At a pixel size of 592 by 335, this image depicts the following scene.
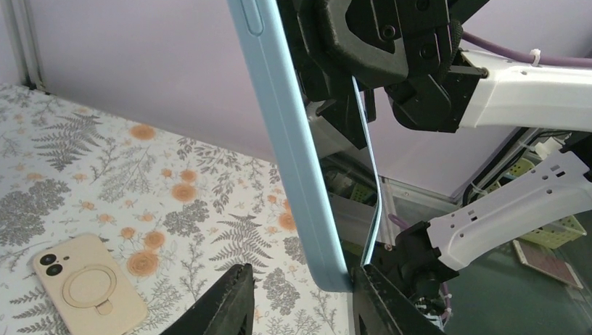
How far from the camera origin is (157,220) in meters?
0.499

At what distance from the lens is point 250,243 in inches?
20.74

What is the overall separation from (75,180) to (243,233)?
28.2 cm

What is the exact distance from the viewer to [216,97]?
66.6 centimetres

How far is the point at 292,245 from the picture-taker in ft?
1.811

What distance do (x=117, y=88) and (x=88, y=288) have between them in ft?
1.437

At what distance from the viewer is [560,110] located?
27.8cm

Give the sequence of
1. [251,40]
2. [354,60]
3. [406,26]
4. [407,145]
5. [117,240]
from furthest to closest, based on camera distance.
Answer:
[407,145] → [117,240] → [406,26] → [354,60] → [251,40]

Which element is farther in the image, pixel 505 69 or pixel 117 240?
pixel 117 240

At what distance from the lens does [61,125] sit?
571mm

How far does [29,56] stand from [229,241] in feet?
1.778

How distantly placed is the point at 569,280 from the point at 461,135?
0.422m

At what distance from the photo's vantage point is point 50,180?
48.6 cm

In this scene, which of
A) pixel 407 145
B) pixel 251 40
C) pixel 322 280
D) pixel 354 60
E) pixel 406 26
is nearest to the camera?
pixel 251 40

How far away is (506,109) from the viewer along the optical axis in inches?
10.81

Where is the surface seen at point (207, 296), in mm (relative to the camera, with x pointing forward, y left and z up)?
(70, 20, -29)

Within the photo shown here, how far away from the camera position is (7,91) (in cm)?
58.7

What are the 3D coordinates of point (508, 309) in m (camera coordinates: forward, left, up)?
(0.601, -0.412, -0.277)

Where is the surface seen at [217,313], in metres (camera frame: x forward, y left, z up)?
(0.063, 0.016, -0.029)

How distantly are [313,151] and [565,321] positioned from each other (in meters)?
0.833

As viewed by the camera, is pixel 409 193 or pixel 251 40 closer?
pixel 251 40

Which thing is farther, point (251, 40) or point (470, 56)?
point (470, 56)

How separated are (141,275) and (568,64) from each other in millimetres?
539
